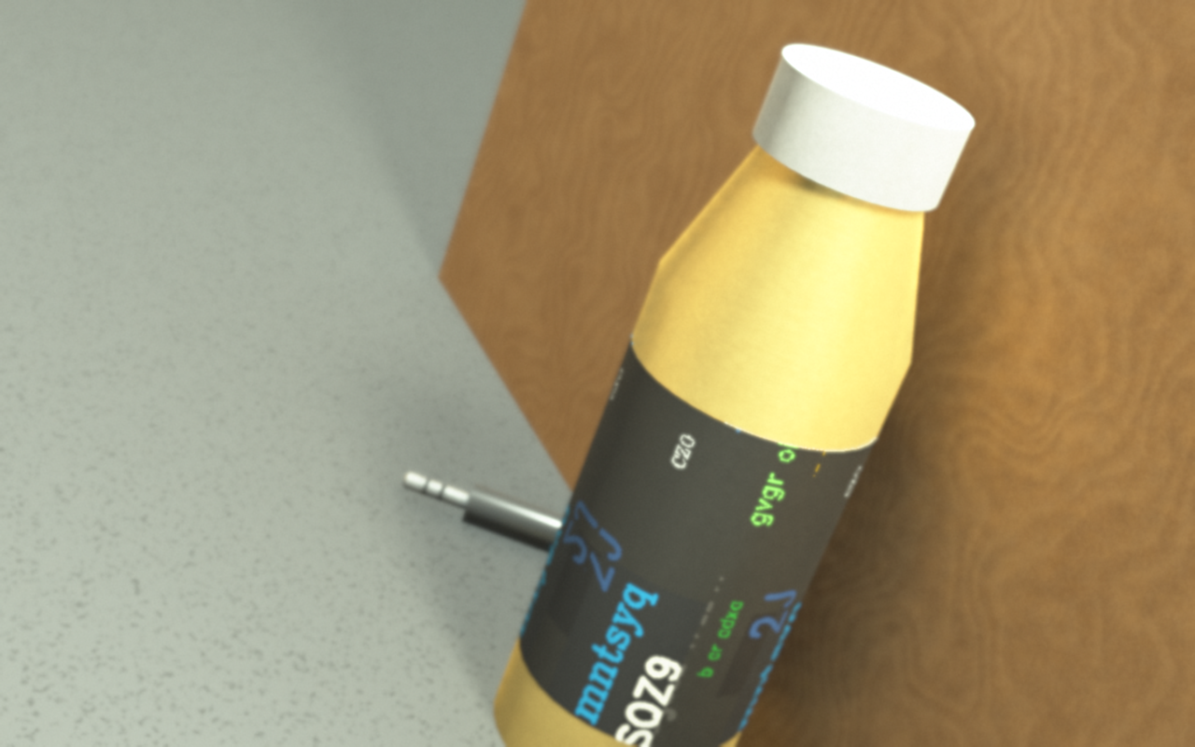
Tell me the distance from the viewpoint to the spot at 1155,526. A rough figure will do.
226 mm.
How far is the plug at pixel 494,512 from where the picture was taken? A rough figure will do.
343 mm.
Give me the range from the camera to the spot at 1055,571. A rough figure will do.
241 mm.
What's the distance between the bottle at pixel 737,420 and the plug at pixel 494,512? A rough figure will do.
105 mm.
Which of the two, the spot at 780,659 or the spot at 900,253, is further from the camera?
The spot at 780,659.
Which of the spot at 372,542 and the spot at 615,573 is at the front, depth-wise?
The spot at 615,573.
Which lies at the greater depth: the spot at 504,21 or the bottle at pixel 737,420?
The spot at 504,21.
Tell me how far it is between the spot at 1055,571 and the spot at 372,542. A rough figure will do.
141 mm.
